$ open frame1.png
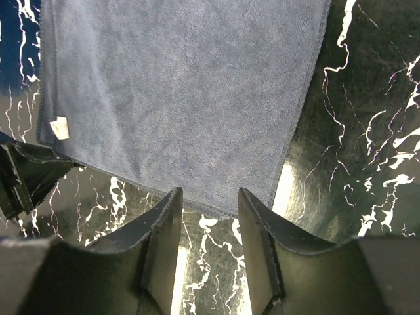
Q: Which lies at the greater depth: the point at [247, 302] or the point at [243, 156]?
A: the point at [247, 302]
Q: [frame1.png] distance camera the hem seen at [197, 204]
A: about 30.4 centimetres
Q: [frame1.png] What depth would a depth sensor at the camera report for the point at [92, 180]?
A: about 34.8 centimetres
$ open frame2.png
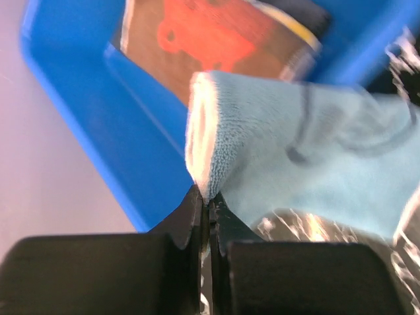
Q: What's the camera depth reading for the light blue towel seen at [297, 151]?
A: about 17.5 centimetres
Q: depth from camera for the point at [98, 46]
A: about 43.0 centimetres
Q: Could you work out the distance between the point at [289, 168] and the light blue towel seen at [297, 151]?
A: about 1.3 centimetres
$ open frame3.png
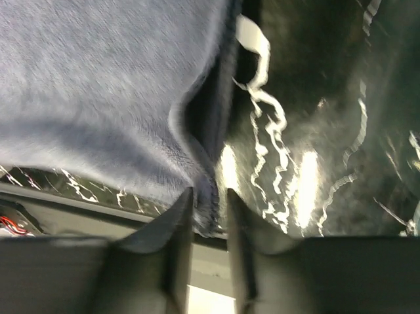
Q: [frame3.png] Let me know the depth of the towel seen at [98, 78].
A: about 15.6 centimetres
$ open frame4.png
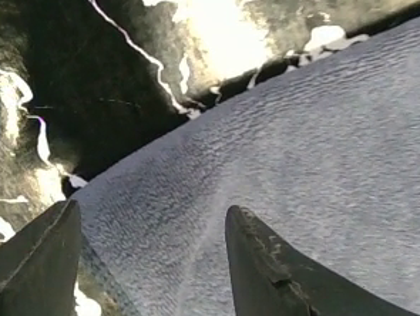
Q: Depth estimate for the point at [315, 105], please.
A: about 18.4 centimetres
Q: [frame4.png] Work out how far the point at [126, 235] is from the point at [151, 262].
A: about 1.4 centimetres
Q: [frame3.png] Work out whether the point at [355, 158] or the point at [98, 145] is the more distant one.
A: the point at [98, 145]
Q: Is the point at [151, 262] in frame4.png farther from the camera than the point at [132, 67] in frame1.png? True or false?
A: false
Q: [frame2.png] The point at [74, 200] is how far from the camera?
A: about 40.3 centimetres
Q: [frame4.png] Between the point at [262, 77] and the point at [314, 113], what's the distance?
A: about 2.1 centimetres
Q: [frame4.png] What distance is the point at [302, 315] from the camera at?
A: about 7.8 centimetres
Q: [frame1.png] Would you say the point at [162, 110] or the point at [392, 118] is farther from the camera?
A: the point at [162, 110]
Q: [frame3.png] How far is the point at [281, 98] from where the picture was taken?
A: about 13.8 centimetres
